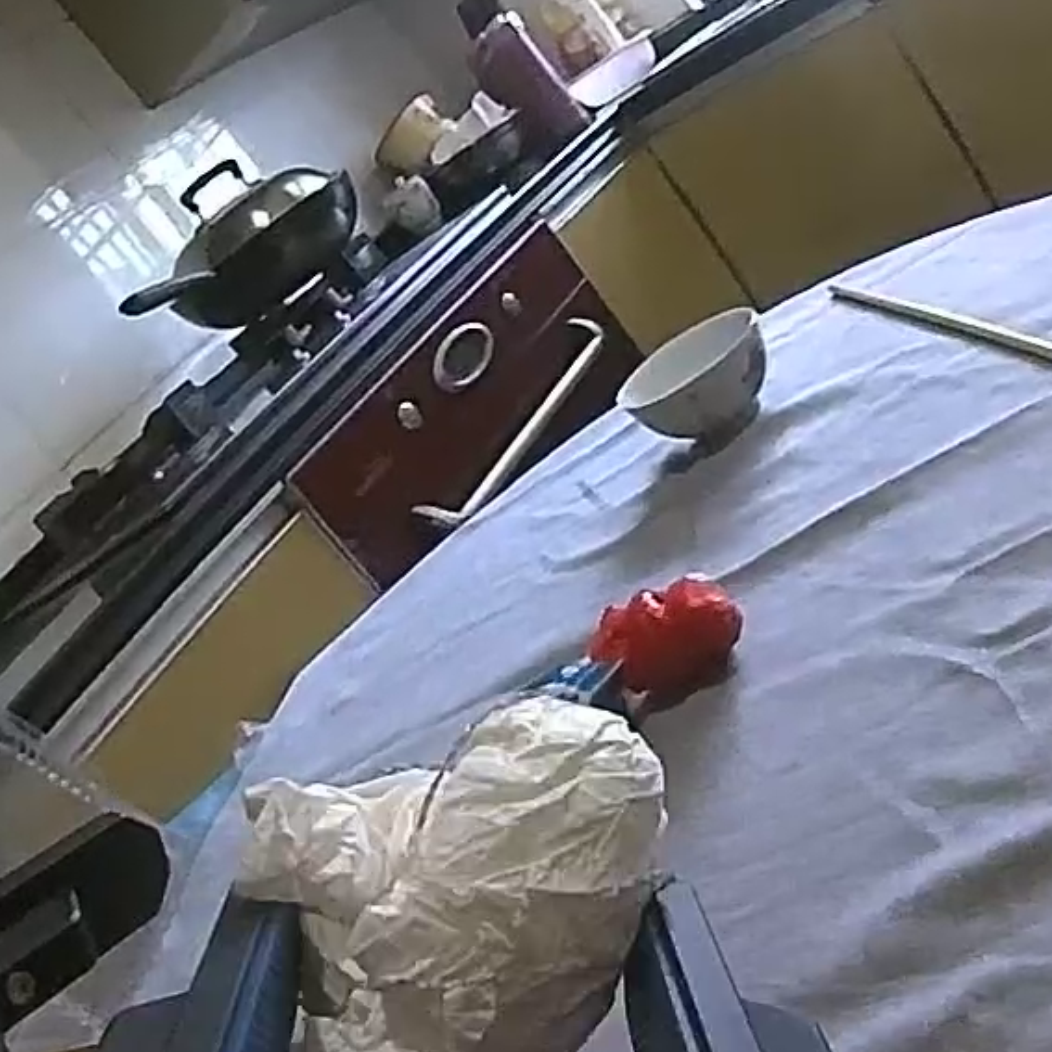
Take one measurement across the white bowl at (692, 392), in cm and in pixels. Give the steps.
Physical size ≈ 9.8 cm
Opposite edges: (643, 422), (765, 349)
Size in the image = √((765 - 643)² + (422 - 349)²) = 142 px
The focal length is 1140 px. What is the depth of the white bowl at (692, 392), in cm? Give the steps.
Distance = focal length · physical size / size in the image = 1140 · 9.8 / 142 = 78.7 cm
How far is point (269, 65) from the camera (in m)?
1.948
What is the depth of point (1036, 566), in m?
0.431
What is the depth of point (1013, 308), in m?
0.620
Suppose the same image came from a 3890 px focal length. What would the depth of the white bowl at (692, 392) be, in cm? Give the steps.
Distance = focal length · physical size / size in the image = 3890 · 9.8 / 142 = 268.5 cm
